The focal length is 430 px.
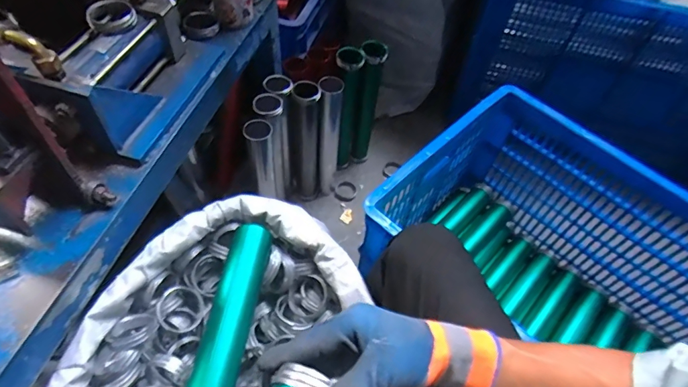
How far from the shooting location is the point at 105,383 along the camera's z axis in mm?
489

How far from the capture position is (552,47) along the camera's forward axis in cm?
102.5

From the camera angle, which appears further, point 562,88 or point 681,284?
point 562,88

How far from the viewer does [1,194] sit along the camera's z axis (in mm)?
409

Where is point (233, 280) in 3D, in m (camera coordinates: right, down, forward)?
(-0.140, 0.110, 0.537)

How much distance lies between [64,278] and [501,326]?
0.485 meters

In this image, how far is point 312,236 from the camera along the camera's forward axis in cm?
57.7

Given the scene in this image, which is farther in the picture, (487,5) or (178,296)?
(487,5)

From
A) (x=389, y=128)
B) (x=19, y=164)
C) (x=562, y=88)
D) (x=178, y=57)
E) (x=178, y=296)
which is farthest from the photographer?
(x=389, y=128)

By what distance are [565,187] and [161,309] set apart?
0.788 metres

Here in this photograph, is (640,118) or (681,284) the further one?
(640,118)

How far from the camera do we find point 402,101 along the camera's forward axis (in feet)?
4.256

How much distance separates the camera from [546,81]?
1.124 meters

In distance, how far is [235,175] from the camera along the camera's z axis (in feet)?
3.570

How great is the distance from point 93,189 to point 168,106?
16.7 centimetres

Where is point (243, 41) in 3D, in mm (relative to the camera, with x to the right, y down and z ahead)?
(-172, -261, 731)

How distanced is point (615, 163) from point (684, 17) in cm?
33.7

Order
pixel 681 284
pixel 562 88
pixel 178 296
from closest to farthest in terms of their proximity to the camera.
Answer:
pixel 178 296 < pixel 681 284 < pixel 562 88

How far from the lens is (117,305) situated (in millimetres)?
504

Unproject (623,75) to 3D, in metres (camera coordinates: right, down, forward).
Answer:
(0.676, -0.285, 1.033)

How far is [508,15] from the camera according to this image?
1.002 metres

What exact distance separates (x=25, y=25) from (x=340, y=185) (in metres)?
0.734

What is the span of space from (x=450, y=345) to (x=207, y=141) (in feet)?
2.631
